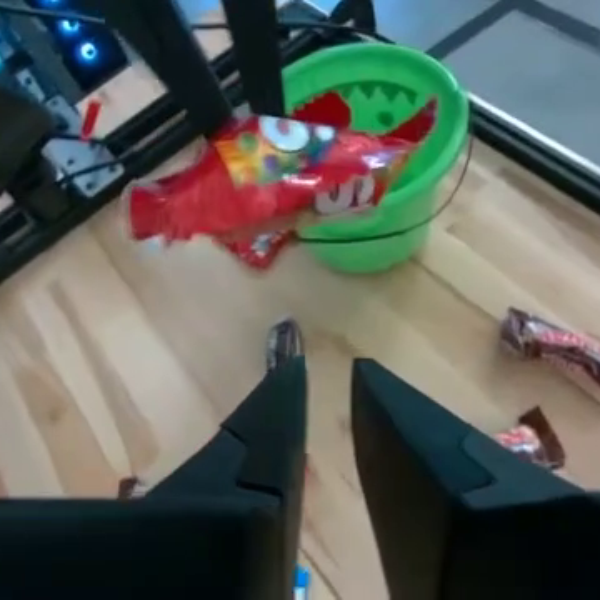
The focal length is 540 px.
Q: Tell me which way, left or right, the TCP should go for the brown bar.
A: Right, that's it.
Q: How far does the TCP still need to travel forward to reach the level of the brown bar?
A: 24.9 cm along the approach axis.
